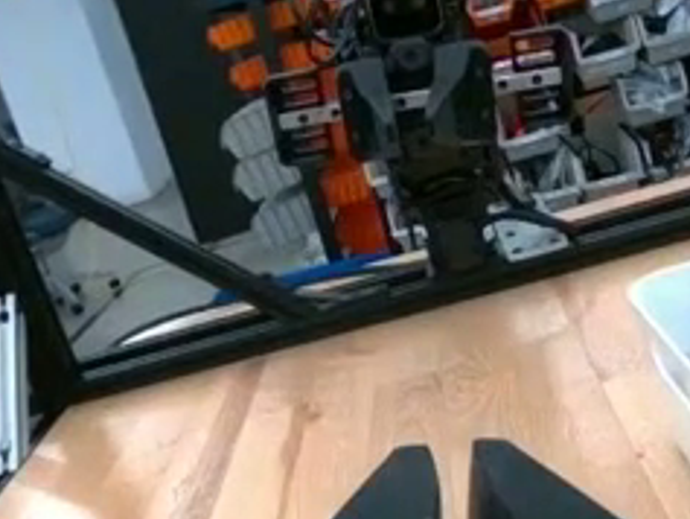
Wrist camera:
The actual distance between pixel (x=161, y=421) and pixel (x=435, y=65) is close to thirty-three centimetres.
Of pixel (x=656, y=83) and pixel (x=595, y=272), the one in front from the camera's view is pixel (x=595, y=272).
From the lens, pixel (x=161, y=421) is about seventy centimetres away.
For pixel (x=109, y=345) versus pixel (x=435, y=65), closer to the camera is pixel (x=435, y=65).
